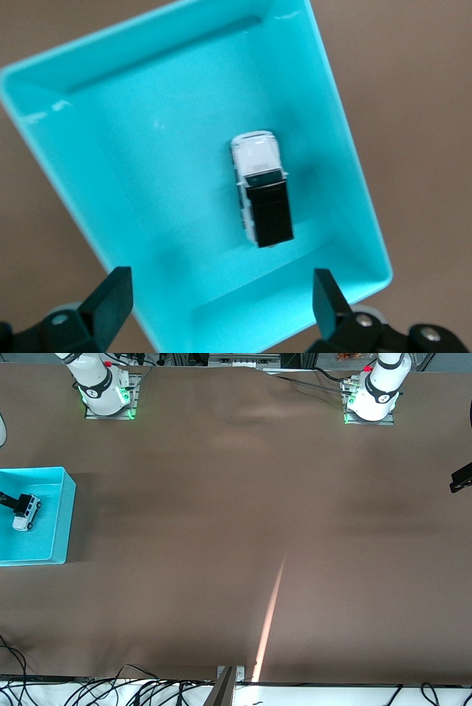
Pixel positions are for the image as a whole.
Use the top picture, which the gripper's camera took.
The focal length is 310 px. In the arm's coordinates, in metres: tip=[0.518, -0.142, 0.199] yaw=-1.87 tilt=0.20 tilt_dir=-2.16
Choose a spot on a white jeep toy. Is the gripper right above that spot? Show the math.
White jeep toy: at (262, 197)
Going straight down, the gripper lands at: (202, 184)
Gap right in the image ≈ 0.062 m
Gap up in the image ≈ -0.007 m
Image right, in the arm's axes = (cos(yaw), sin(yaw)) = (cos(-1.87), sin(-1.87)) = (-0.295, -0.956)
Image up, in the arm's axes = (-sin(yaw), cos(yaw)) = (0.956, -0.295)
Move = gap right × image right + gap up × image up = 0.062 × (-0.295, -0.956) + (-0.007) × (0.956, -0.295) = (-0.025, -0.057) m
New position = tip + move = (0.518, -0.142) + (-0.025, -0.057) = (0.493, -0.199) m
Length of the move = √((-0.025)² + (-0.057)²) = 0.062 m
Lined up (within 0.02 m)? 0.062 ≥ 0.02, so no
